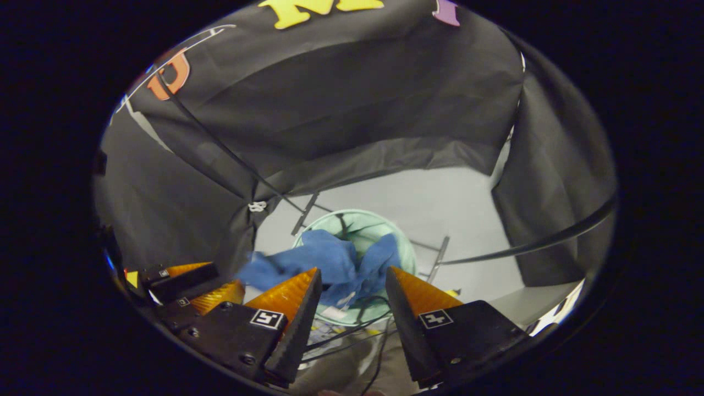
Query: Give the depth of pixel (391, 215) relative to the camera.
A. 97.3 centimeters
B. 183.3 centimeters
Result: A
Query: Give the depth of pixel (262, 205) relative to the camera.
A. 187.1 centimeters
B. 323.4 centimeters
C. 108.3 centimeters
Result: C
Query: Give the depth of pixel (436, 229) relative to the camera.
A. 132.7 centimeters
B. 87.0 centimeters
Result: B
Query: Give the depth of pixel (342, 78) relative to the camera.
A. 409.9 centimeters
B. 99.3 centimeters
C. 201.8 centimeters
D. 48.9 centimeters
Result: D
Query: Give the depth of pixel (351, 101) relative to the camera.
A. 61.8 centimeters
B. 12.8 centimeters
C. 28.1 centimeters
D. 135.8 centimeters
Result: A
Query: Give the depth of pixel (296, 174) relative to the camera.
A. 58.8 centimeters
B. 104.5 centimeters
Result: B
